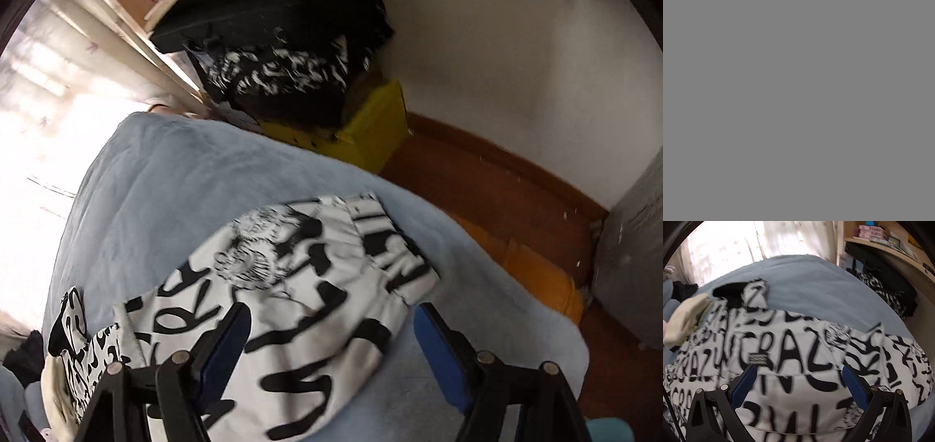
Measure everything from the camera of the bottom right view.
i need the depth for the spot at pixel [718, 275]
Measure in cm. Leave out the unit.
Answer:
78.9
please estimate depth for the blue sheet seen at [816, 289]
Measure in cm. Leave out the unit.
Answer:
35.5
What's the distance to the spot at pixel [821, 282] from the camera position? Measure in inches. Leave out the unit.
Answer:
15.4
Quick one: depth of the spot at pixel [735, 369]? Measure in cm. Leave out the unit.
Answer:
18.8
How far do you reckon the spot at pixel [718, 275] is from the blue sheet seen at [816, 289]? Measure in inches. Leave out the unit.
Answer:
47.4
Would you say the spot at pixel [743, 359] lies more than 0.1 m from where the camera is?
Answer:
Yes
